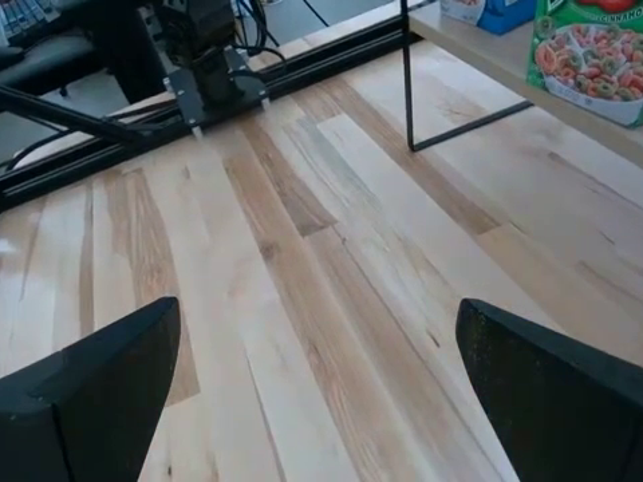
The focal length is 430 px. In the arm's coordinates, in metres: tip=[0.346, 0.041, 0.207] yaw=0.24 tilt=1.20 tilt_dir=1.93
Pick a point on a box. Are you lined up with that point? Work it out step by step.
Box: at (616, 59)
Spot straight below the gripper: below the image
Offset right in the image ~ 0.149 m
Offset up in the image ~ 0.148 m
Image right, in the arm's axes = (cos(yaw), sin(yaw)) = (cos(0.24), sin(0.24)) = (0.971, 0.238)
Image up, in the arm's axes = (-sin(yaw), cos(yaw)) = (-0.238, 0.971)
Move = offset right * image right + offset up * image up = 0.149 * (0.971, 0.238) + 0.148 * (-0.238, 0.971) = (0.109, 0.179) m
Goal = tip + move = (0.346, 0.041) + (0.109, 0.179) = (0.455, 0.220) m
Length of the move = sqrt(0.109**2 + 0.179**2) = 0.210 m
Lined up (within 0.02 m)? 0.210 >= 0.02, so no
